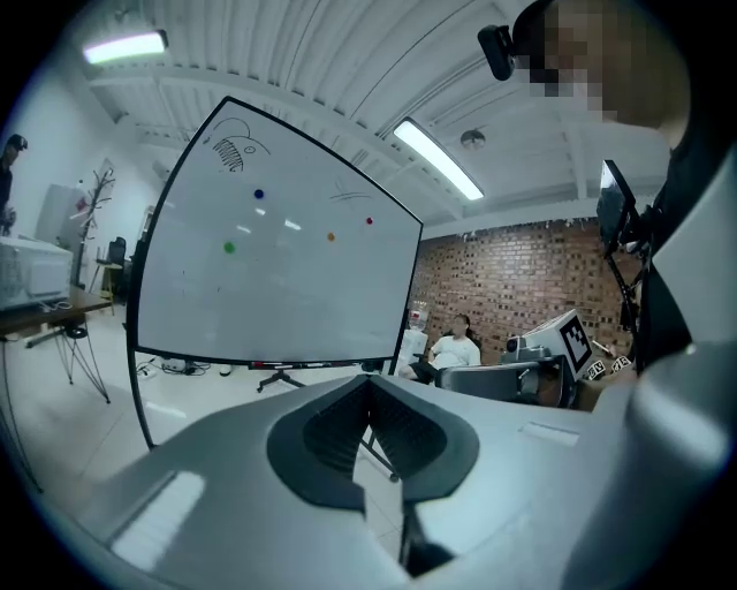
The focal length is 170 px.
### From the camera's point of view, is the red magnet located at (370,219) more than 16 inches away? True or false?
true

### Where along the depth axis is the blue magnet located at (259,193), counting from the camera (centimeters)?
47.7 centimeters

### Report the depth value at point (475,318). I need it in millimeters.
2069 millimeters

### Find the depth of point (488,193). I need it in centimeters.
193.5 centimeters

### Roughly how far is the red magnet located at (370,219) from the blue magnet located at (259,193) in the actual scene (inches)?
19.4 inches

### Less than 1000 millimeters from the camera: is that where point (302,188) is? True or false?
true

